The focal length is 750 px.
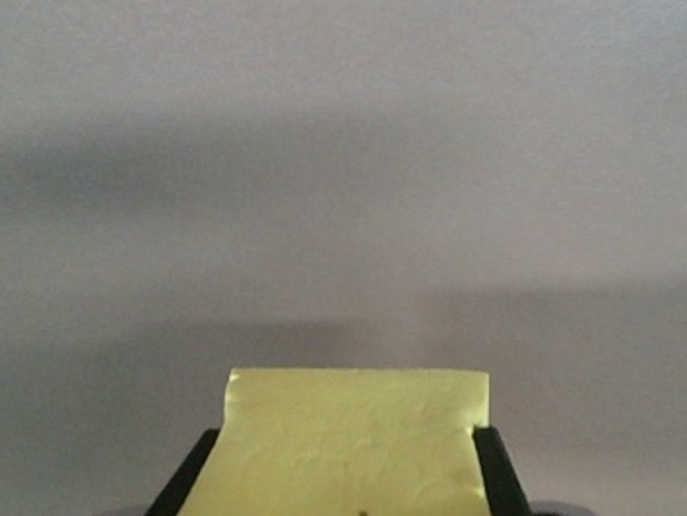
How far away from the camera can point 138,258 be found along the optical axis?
261mm

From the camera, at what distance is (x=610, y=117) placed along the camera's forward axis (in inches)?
8.81

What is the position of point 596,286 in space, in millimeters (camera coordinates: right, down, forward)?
(82, 9, 240)

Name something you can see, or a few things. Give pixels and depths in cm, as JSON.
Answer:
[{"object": "yellow cube", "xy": [346, 464], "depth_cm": 14.3}]

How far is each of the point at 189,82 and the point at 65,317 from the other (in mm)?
95

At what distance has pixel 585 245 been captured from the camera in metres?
0.237

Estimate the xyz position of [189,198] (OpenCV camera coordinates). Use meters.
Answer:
(-0.050, -0.020, 0.252)

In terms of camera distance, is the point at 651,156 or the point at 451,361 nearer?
the point at 651,156

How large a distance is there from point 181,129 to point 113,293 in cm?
6.3

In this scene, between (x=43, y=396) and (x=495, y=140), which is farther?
(x=43, y=396)

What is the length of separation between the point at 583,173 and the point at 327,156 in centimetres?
8.1

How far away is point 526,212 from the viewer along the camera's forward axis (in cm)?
23.6

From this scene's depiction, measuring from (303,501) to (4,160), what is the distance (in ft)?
0.591

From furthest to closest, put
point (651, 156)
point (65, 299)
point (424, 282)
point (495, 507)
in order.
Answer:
1. point (65, 299)
2. point (424, 282)
3. point (651, 156)
4. point (495, 507)

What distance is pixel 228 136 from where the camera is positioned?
244mm

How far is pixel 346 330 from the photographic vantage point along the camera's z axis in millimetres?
257

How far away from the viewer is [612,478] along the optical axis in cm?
25.9

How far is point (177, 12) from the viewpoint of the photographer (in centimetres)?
23.4
